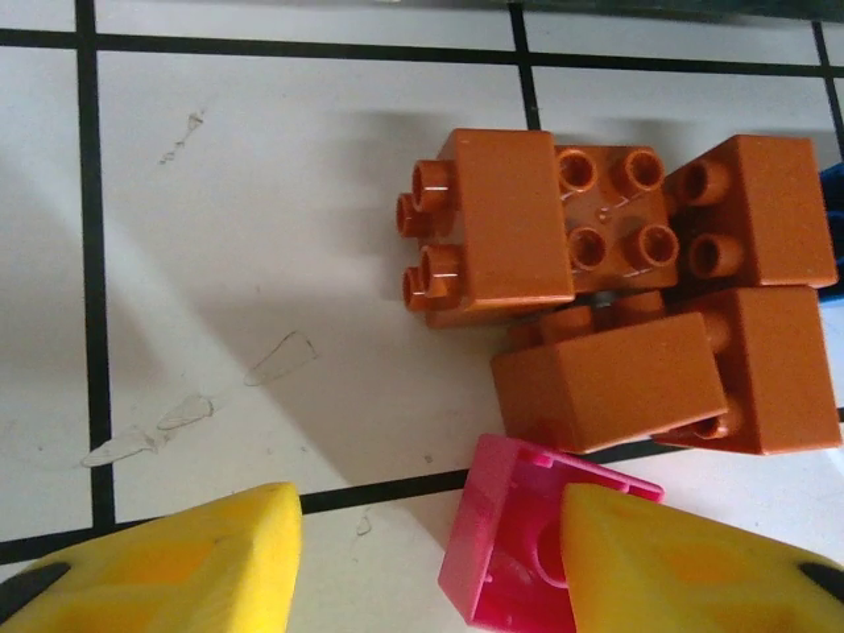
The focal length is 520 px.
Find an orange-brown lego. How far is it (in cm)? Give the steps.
Location: (762, 330)
Edges: (747, 289), (747, 452)
Apparent size = 452 − 289 = 163 px
Physical size ≈ 3.1 cm
Depth = focal length × physical size / apparent size = 520 × 3.1 / 163 = 9.9 cm
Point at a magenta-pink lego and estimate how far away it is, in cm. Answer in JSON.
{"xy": [503, 576], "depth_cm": 9.6}
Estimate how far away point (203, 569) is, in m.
0.06
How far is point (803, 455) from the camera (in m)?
0.13
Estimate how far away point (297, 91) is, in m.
0.12
